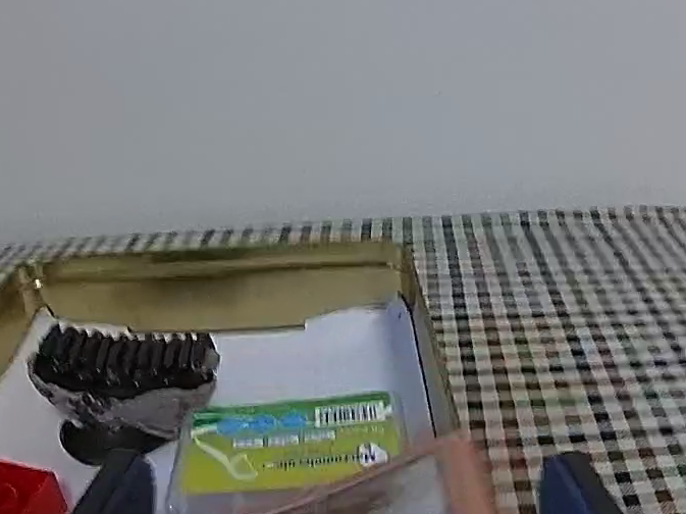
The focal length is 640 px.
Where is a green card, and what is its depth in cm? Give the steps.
Position in the image: (294, 444)
Edge pixels: (179, 455), (399, 434)
Span in pixels = sqrt((399 - 179)^2 + (455 - 434)^2) = 221 px
Physical span: about 7.0 cm
Distance from the camera = focal length * physical span / span in pixels = 640 * 7.0 / 221 = 20.3 cm
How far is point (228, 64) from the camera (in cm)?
38.4
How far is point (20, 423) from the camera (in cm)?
23.6
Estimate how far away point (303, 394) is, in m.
0.258
